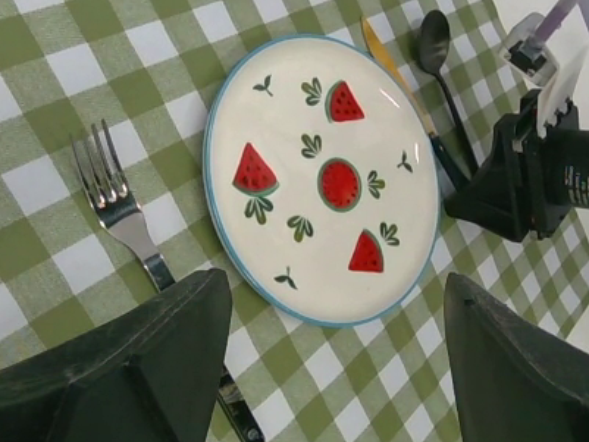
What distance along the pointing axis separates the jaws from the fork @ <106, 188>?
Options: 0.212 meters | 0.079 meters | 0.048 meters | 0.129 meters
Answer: 0.129 meters
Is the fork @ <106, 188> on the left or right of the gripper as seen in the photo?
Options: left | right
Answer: left
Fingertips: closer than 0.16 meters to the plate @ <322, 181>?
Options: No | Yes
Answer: No
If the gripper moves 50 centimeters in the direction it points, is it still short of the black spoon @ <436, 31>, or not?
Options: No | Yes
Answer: No
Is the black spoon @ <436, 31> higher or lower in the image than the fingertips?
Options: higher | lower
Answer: higher
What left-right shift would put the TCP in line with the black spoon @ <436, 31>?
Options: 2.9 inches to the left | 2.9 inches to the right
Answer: 2.9 inches to the right
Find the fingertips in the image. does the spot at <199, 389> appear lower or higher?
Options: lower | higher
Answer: lower
